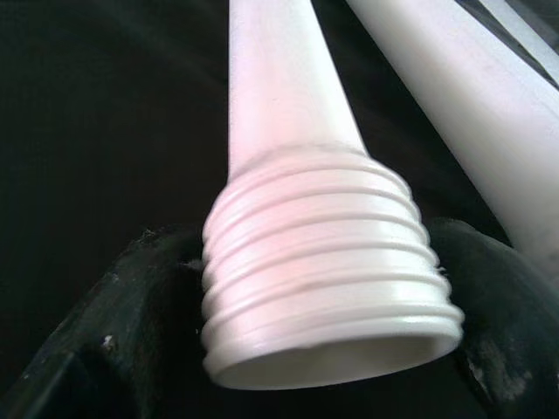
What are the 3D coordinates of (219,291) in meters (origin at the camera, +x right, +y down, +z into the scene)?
(-0.011, 0.015, 0.063)

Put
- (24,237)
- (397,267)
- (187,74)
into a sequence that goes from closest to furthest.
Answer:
(397,267)
(24,237)
(187,74)

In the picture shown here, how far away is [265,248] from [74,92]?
0.343 feet

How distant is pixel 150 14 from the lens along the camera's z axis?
15.5cm

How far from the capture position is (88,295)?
0.208ft

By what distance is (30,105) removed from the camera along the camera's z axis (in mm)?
116

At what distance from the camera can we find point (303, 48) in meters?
0.104

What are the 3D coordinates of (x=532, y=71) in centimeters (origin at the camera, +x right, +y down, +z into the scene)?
(10.5, -5.6, 14.6)

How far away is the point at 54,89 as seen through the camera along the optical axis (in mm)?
121

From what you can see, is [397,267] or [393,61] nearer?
[397,267]

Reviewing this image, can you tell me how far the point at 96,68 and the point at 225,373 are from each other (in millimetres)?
119

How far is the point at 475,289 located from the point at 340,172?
0.034 metres

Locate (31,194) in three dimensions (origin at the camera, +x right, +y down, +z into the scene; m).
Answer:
(-0.069, -0.003, 0.099)

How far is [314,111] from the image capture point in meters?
0.085

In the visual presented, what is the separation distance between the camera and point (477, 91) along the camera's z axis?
0.138 metres

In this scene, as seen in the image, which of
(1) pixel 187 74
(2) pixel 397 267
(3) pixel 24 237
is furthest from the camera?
(1) pixel 187 74

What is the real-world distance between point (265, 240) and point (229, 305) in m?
0.013

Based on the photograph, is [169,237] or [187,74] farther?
[187,74]

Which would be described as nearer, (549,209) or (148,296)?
(148,296)

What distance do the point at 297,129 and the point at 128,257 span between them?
45mm

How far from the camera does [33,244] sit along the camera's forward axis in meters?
0.091

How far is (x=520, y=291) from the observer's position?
6.1 centimetres
